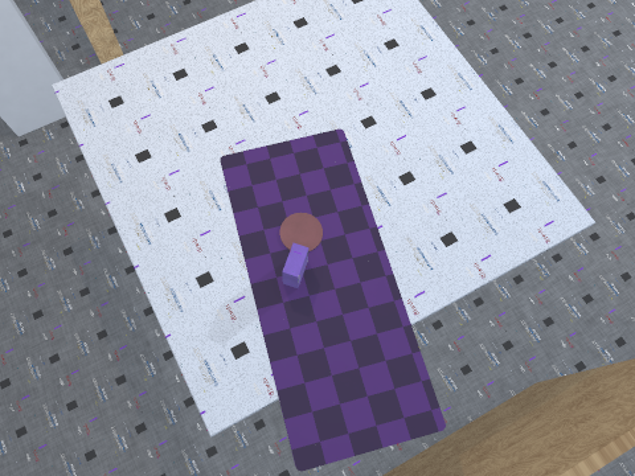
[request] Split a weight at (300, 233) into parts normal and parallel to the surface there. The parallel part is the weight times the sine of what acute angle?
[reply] around 0 deg
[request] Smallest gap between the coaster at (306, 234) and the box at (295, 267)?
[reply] around 9 mm
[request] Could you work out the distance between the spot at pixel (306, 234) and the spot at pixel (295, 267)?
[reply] around 129 mm
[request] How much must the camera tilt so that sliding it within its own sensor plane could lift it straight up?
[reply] around 69 deg
